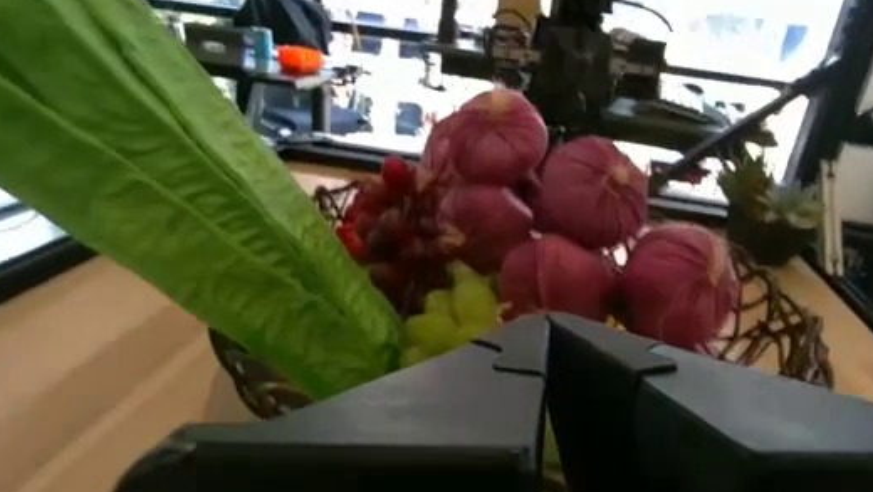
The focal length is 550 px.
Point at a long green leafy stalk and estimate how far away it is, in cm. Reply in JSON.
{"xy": [101, 128], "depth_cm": 15.1}
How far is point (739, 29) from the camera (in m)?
2.513
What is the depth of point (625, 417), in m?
0.066
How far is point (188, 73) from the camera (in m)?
0.174
